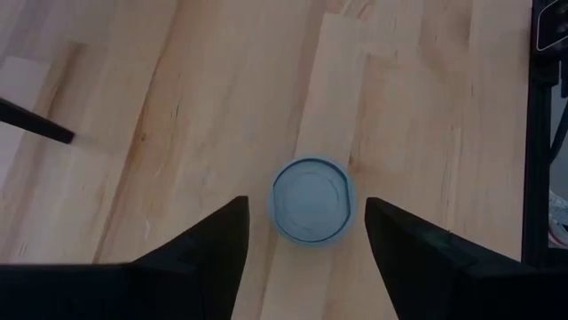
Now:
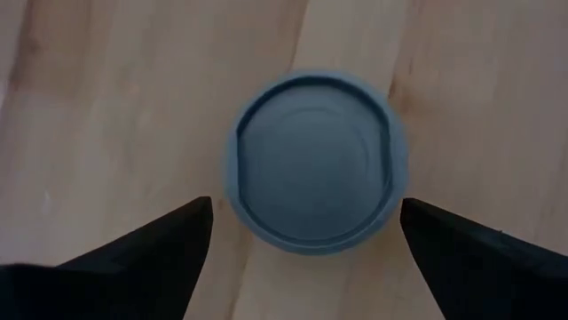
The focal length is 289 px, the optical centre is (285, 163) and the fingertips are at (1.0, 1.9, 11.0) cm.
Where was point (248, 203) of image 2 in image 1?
[278, 221]
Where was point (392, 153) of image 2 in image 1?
[349, 194]
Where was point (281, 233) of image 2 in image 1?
[294, 236]
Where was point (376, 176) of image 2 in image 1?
[343, 206]
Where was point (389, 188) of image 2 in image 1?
[349, 213]
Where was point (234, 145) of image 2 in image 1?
[272, 191]
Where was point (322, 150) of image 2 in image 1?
[315, 194]
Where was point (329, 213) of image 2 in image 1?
[319, 226]
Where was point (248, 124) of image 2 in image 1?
[277, 180]
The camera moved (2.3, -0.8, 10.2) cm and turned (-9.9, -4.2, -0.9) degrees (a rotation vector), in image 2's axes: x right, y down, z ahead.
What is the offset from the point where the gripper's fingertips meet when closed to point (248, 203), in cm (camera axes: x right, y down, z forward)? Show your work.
Same point in image 1: (278, 221)
Lens distortion: small
With the camera's turn undone = (278, 221) rotated by (9.9, 4.2, 0.9) degrees = (299, 170)
Disparity in x = 299 - 248 = 51 px
Pixels from centre = 299 - 285 = 14 px
Depth = (focal length * move right - pixels from centre * move ahead) / disparity = (289 * 2.3 - 14 * 10.2) / 51 = (664.7 - 142.8) / 51 = 521.9 / 51 = 10.2 cm
Right of the camera = (x - centre x) * depth / focal length = (248 - 285) * 10.2 / 289 = -1.3 cm
Down from the camera = (y - centre y) * depth / focal length = (203 - 163) * 10.2 / 289 = 1.4 cm
From the fingertips = (right, down, depth) - fingertips = (-1.3, 1.4, 10.2) - (1.0, 1.9, 11.0) = (-2.3, -0.5, -0.8) cm
Would closing now pinch that exact spot? maybe
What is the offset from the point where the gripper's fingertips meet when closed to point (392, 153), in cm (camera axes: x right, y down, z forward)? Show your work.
Same point in image 1: (349, 194)
Lens distortion: small
With the camera's turn undone = (349, 194) rotated by (9.9, 4.2, 0.9) degrees = (371, 145)
Disparity in x = 371 - 392 = -21 px
Pixels from centre = 371 - 285 = 86 px
Depth = (focal length * move right - pixels from centre * move ahead) / disparity = (289 * 2.3 - 86 * 10.2) / (-21) = (664.7 - 877.2) / (-21) = -212.5 / (-21) = 10.1 cm
Right of the camera = (x - centre x) * depth / focal length = (392 - 285) * 10.1 / 289 = 3.7 cm
Down from the camera = (y - centre y) * depth / focal length = (153 - 163) * 10.1 / 289 = -0.3 cm
From the fingertips = (right, down, depth) - fingertips = (3.7, -0.3, 10.1) - (1.0, 1.9, 11.0) = (2.7, -2.2, -0.9) cm
Would closing now pinch that exact spot? no
